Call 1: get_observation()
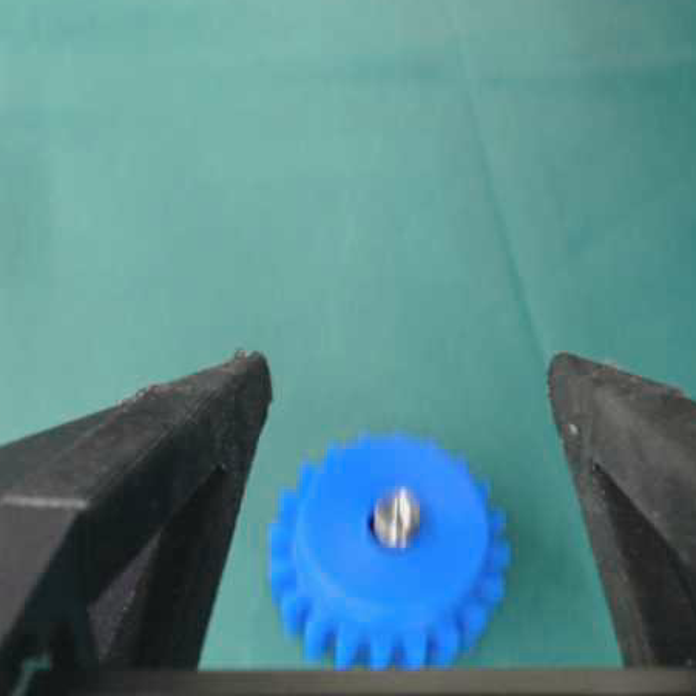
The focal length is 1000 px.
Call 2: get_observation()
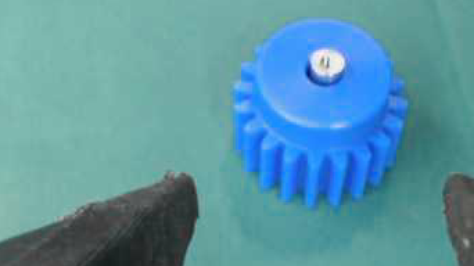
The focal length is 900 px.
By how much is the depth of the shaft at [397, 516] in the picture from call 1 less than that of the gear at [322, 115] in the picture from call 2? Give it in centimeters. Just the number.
5.8

